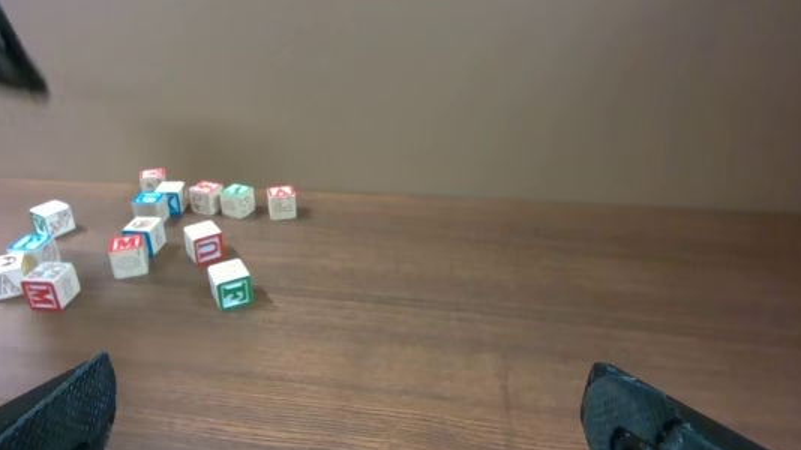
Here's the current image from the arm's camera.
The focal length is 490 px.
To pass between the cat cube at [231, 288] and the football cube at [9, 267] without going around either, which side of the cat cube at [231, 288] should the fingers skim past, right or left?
left

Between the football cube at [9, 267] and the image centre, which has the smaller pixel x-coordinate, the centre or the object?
the object

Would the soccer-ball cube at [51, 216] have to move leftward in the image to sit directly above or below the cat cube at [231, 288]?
no

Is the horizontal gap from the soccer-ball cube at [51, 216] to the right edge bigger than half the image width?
yes

